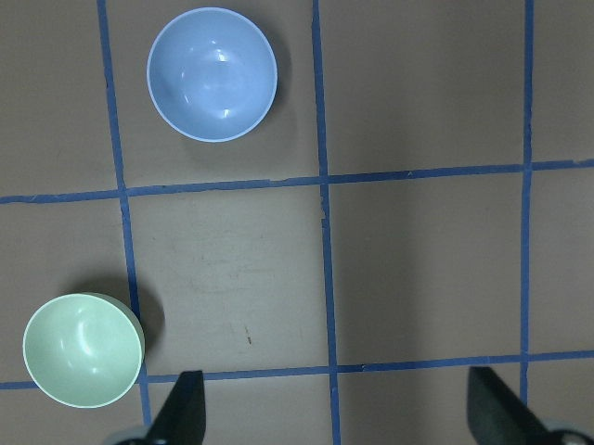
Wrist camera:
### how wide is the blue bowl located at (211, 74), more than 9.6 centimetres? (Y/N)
Y

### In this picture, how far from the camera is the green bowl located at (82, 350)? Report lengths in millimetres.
532 millimetres

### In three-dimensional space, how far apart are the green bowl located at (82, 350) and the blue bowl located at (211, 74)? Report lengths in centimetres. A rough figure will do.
37 centimetres

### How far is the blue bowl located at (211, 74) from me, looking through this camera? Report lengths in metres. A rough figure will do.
0.49 metres

